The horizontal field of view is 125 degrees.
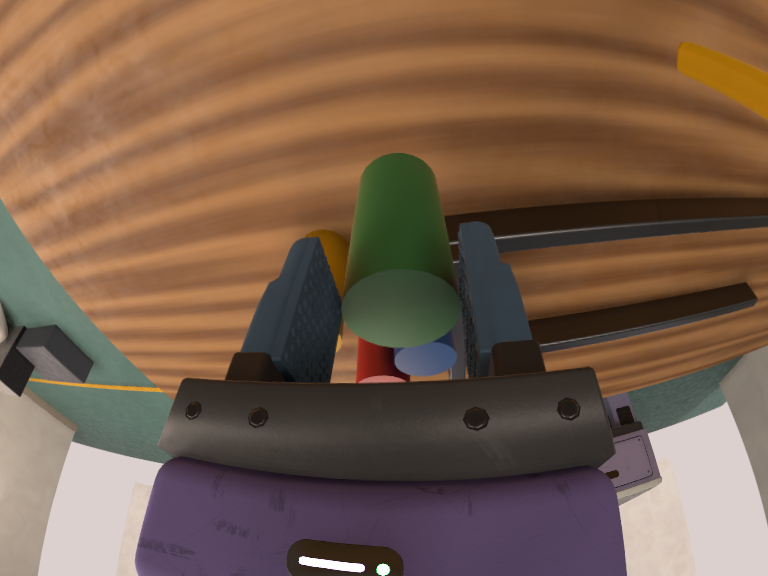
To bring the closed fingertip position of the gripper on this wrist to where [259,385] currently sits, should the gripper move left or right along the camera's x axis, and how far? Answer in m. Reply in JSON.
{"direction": "left", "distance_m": 0.031}

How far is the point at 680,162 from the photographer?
23.3cm

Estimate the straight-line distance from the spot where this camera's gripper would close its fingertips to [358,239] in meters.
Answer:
0.027

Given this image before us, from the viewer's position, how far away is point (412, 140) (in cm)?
24.2

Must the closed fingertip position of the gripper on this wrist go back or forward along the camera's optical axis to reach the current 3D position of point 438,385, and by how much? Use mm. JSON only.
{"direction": "back", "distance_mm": 66}

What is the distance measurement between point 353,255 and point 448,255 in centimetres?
3.9

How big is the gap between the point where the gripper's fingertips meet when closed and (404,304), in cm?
1.5

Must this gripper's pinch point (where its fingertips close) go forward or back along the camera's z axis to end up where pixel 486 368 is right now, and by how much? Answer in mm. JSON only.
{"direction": "back", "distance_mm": 49}

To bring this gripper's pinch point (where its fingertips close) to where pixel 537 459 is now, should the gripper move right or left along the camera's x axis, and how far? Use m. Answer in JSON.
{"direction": "right", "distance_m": 0.022}

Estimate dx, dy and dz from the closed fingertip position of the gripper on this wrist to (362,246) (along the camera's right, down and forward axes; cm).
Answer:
(-1.3, -1.0, 1.1)

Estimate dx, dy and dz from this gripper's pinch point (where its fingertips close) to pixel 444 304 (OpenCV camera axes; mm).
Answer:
(19, 13, 5)

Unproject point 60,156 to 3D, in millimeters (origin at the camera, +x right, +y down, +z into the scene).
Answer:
(-315, -128, 223)

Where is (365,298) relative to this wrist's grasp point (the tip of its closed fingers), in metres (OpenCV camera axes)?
(-0.011, 0.011, 0.003)

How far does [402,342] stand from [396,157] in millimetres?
103

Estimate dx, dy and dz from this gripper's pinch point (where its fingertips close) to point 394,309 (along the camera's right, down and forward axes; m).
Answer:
(0.000, 0.015, 0.007)

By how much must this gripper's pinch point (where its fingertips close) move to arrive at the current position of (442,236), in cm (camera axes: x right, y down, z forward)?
(2.1, -1.5, 1.9)

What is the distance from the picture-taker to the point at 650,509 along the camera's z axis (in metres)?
4.118

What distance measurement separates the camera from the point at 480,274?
9.5 cm

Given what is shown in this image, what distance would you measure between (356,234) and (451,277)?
0.048 meters

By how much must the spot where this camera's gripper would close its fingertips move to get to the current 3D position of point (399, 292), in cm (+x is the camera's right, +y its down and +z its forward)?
(0.2, 0.9, 0.0)
